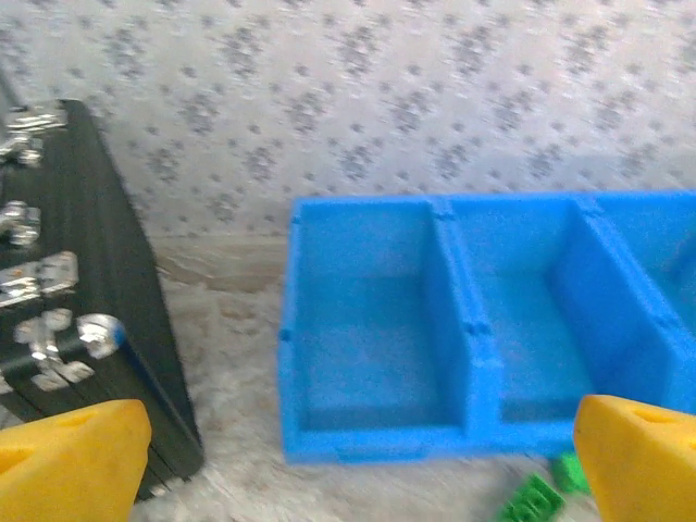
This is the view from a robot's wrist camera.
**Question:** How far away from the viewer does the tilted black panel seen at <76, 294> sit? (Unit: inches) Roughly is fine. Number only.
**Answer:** 9

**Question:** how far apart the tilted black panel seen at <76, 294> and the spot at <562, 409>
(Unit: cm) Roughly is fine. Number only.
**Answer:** 40

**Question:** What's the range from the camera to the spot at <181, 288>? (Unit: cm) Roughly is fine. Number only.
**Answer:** 51

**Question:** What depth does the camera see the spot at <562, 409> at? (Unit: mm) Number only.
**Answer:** 396

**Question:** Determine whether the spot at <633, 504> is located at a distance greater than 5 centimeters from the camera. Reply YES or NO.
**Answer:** YES.

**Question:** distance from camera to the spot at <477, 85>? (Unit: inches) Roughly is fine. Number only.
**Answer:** 18

